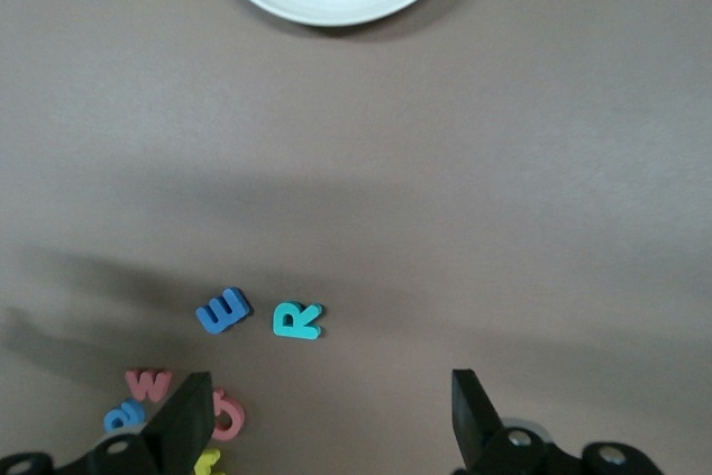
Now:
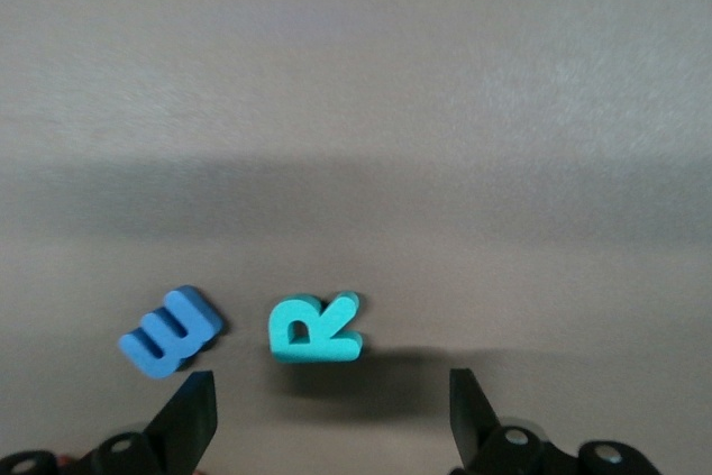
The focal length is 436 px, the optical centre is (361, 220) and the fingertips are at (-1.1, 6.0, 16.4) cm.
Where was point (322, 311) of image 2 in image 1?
[301, 311]
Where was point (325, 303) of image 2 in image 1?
[304, 307]
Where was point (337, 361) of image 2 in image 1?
[305, 338]
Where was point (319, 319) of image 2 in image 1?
[299, 315]
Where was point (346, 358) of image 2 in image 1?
[310, 338]
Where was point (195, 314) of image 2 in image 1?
[237, 302]
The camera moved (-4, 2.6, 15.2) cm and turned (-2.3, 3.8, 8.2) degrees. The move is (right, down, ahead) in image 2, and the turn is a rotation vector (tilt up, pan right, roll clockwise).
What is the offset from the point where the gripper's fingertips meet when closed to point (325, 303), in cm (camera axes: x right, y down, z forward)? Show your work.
Same point in image 1: (304, 307)
Lens distortion: small
Without the rotation = (304, 307) rotated by (2.3, -3.8, -8.2) degrees = (287, 299)
Shift in x = 287 − 325 = -38 px
Pixels from centre = 287 − 361 = -74 px
Depth = (focal length × move right − pixels from centre × move ahead) / shift = (436 × (-4) − (-74) × 15.2) / (-38) = (-1744 − (-1124.8)) / (-38) = -619.2 / (-38) = 16.3 cm
Right of the camera = (x − centre x) × depth / focal length = (325 − 361) × 16.3 / 436 = -1.3 cm
Down from the camera = (y − centre y) × depth / focal length = (303 − 220) × 16.3 / 436 = 3.1 cm
From the fingertips = (right, down, depth) − fingertips = (-1.3, 3.1, 16.3) − (-1.1, 6.0, 16.4) = (-0.2, -2.9, -0.1) cm
Between the fingers? no
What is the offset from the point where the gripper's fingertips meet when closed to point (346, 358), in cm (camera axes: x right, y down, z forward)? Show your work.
Same point in image 1: (310, 338)
Lens distortion: small
Without the rotation = (310, 338) rotated by (2.3, -3.8, -8.2) degrees = (297, 328)
Shift in x = 297 − 346 = -49 px
Pixels from centre = 297 − 361 = -64 px
Depth = (focal length × move right − pixels from centre × move ahead) / shift = (436 × (-4) − (-64) × 15.2) / (-49) = (-1744 − (-972.8)) / (-49) = -771.2 / (-49) = 15.7 cm
Right of the camera = (x − centre x) × depth / focal length = (346 − 361) × 15.7 / 436 = -0.5 cm
Down from the camera = (y − centre y) × depth / focal length = (358 − 220) × 15.7 / 436 = 5.0 cm
From the fingertips = (right, down, depth) − fingertips = (-0.5, 5.0, 15.7) − (-1.1, 6.0, 16.4) = (0.6, -1.0, -0.7) cm
Between the fingers? maybe
